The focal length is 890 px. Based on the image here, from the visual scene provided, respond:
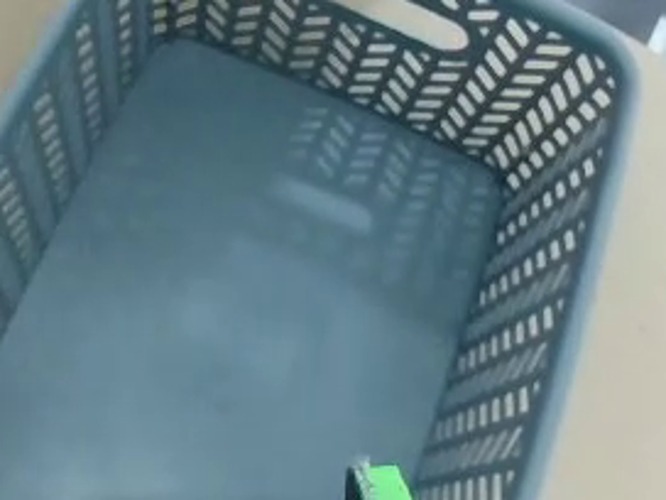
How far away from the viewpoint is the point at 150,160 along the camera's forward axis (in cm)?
41.9

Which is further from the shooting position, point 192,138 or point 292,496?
point 192,138

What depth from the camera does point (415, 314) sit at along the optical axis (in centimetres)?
42.0

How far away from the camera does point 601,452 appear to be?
0.420 metres

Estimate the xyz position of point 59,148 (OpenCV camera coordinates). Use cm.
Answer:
(-11.3, -4.3, 35.8)

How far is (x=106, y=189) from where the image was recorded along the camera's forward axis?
0.410m

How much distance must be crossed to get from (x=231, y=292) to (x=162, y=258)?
0.116ft

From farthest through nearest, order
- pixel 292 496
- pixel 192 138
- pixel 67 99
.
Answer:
pixel 192 138 → pixel 292 496 → pixel 67 99

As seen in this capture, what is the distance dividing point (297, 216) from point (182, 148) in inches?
2.56

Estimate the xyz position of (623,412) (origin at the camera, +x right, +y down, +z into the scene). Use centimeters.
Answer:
(14.8, 8.1, 42.9)

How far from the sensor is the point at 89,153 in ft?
1.324

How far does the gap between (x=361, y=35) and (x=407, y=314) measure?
0.132 metres

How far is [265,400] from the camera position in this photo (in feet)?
1.285

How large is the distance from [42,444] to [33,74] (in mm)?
163

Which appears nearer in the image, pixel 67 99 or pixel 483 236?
pixel 67 99

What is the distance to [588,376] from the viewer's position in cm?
43.2

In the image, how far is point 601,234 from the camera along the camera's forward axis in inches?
12.46

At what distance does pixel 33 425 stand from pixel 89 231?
9.3cm

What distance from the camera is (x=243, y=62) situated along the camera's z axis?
0.448 meters

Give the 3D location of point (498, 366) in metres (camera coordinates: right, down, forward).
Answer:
(0.068, 0.047, 0.358)

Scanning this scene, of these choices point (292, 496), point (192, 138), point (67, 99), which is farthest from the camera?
point (192, 138)

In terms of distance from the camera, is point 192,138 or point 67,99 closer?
point 67,99

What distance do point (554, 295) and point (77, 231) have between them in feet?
0.707
